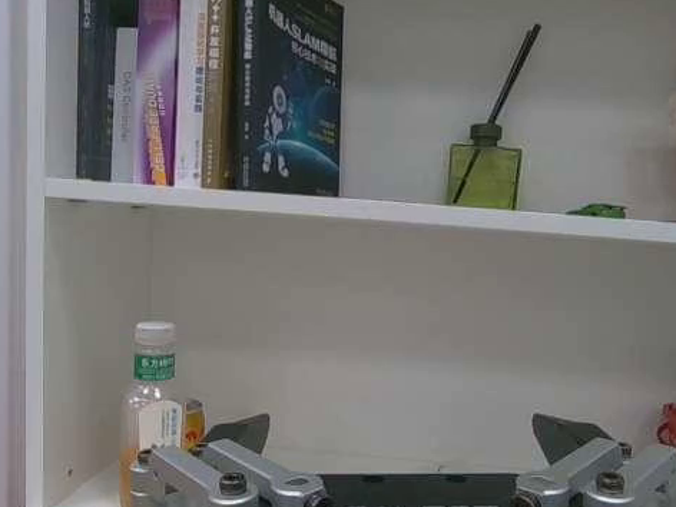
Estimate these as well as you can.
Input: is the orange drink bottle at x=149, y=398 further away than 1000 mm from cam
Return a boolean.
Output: False
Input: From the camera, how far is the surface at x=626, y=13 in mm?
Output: It's about 716 mm away.
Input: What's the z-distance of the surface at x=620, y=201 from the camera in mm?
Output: About 713 mm from the camera.
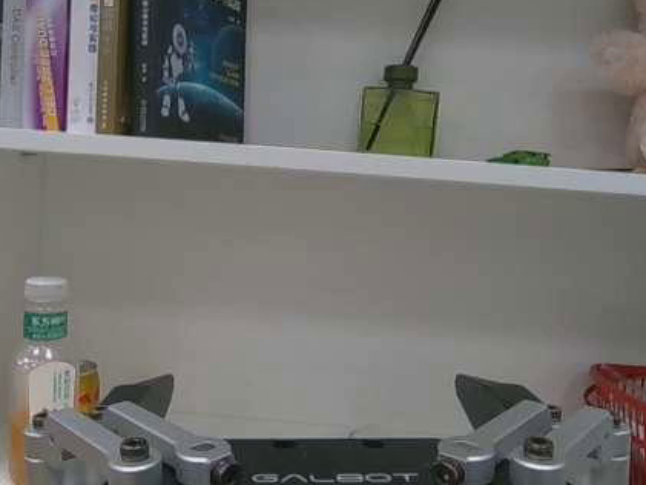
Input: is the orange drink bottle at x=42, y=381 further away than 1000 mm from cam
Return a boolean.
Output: False
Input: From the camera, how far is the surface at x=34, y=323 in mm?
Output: It's about 554 mm away.
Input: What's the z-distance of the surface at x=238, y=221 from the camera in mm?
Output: About 761 mm from the camera.
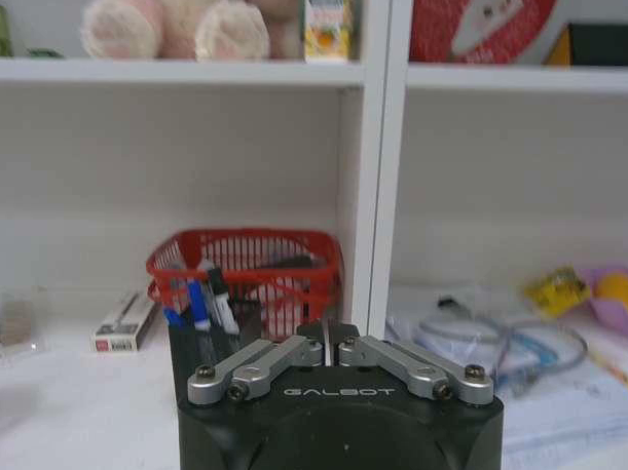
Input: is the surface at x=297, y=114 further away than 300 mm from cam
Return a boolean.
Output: True
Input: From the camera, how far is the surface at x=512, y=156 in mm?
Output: It's about 628 mm away.
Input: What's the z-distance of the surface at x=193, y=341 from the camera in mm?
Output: About 369 mm from the camera.
